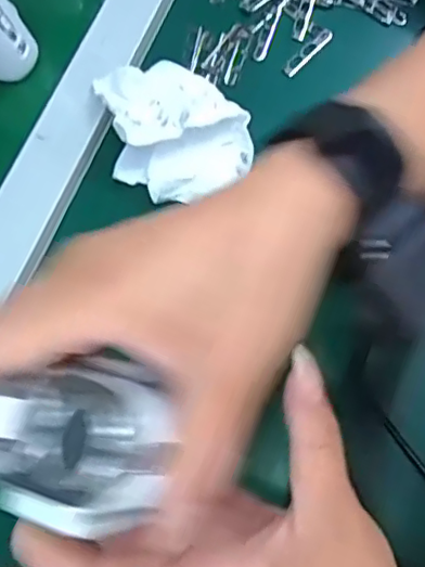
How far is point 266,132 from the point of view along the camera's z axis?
0.389 m

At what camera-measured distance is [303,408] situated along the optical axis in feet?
0.766

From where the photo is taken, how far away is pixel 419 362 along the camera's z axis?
0.347 metres

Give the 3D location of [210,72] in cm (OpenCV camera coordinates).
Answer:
(0.0, -14.5, 41.3)

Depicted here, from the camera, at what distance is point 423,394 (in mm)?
344

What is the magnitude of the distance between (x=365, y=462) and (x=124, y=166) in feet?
0.729

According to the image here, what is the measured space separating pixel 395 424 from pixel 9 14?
336 millimetres

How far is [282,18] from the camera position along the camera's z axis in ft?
1.362

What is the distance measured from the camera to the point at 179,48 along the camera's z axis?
416 millimetres

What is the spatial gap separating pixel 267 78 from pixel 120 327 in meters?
0.263

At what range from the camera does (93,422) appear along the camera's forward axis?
20.4cm

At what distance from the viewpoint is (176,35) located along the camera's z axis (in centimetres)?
41.6

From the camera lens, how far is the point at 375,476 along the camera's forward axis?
0.335 meters

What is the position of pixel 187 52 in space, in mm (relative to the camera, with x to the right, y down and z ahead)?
(-17, -160, 417)

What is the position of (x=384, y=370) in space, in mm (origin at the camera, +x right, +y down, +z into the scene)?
(97, 46, 348)
